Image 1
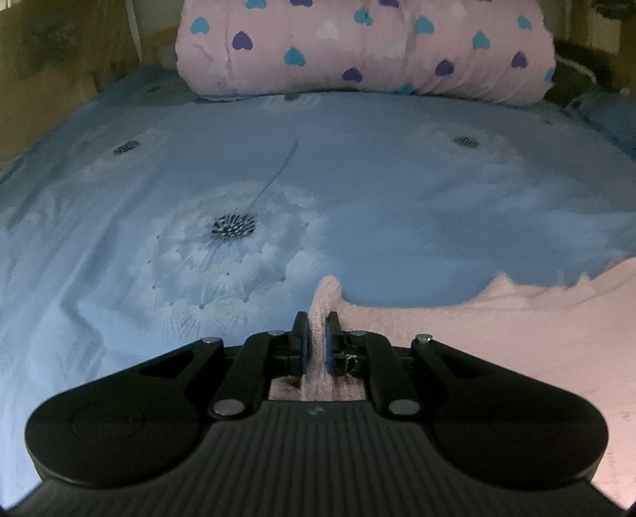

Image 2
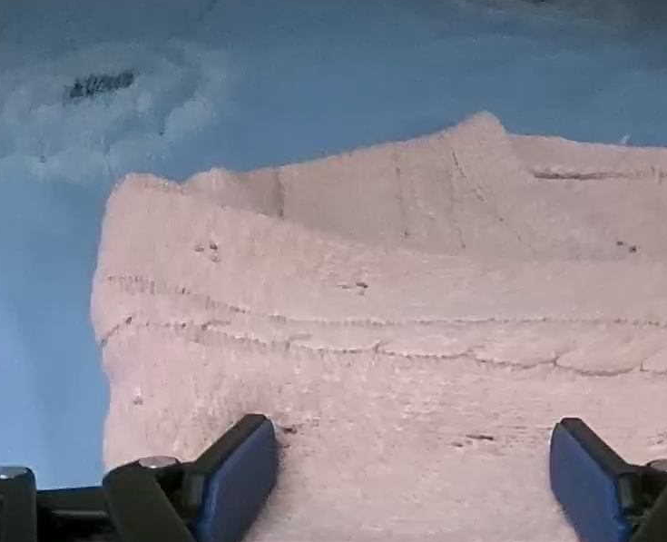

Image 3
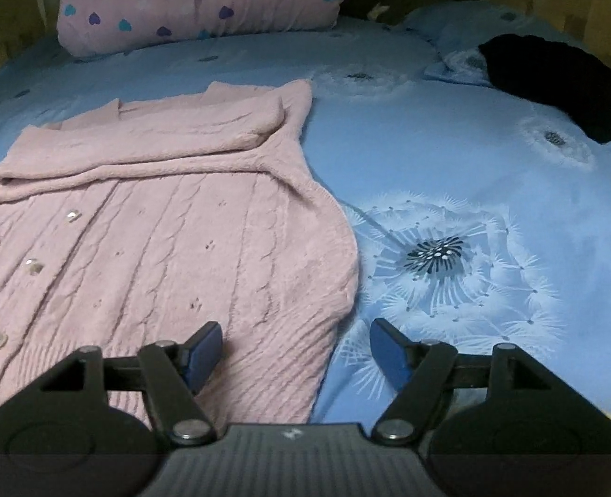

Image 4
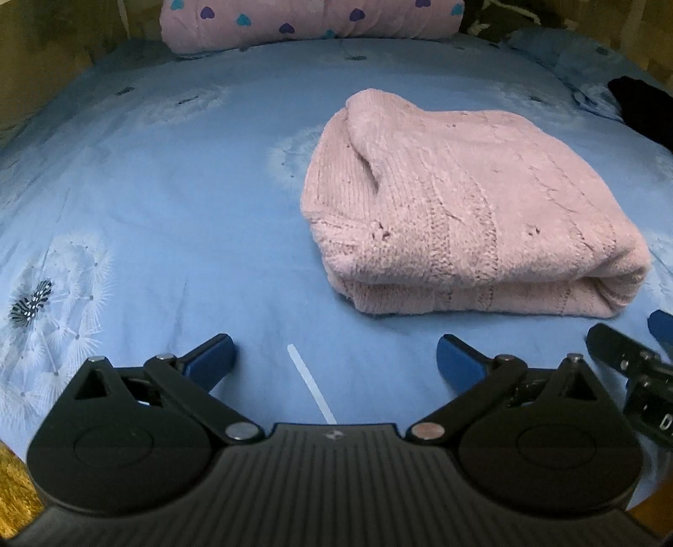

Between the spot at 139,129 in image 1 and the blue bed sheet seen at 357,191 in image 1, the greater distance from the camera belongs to the spot at 139,129 in image 1.
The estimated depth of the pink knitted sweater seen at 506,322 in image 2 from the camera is 0.189 m.
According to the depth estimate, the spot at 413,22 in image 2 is 0.449 m from the camera.
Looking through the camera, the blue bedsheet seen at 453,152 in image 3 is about 0.328 m away.
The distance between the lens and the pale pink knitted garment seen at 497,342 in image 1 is 0.144 m.
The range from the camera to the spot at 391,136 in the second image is 0.317 m.
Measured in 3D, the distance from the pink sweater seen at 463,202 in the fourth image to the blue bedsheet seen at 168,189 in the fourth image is 0.254 m.
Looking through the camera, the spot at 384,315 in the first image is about 0.171 m away.
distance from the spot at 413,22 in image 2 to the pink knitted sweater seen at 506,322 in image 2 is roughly 0.321 m
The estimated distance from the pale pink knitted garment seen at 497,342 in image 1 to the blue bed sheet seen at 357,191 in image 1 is 0.196 m.
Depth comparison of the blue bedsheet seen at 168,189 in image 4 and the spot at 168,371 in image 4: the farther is the blue bedsheet seen at 168,189 in image 4.
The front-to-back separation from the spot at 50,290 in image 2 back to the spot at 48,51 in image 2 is 0.194 m.
